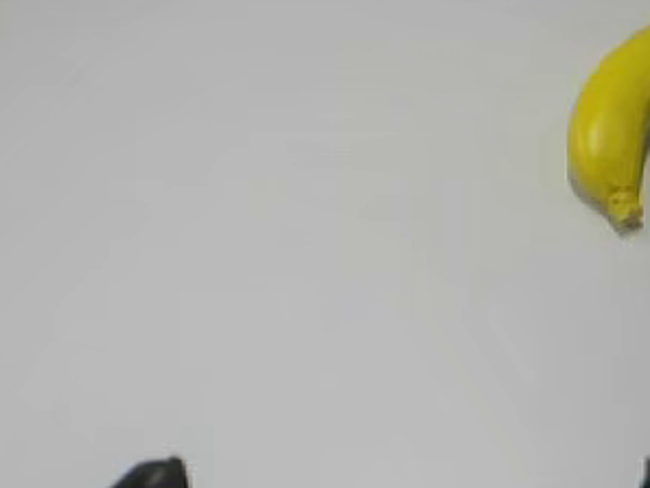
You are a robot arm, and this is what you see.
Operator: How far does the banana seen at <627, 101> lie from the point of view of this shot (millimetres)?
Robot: around 452 mm
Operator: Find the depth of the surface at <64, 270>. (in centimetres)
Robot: around 44.9 cm
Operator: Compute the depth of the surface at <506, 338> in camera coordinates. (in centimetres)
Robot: around 41.1 cm
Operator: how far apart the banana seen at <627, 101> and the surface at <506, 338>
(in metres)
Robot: around 0.121 m
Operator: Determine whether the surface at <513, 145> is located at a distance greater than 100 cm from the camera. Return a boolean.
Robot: false
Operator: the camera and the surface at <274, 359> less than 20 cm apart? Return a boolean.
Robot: false
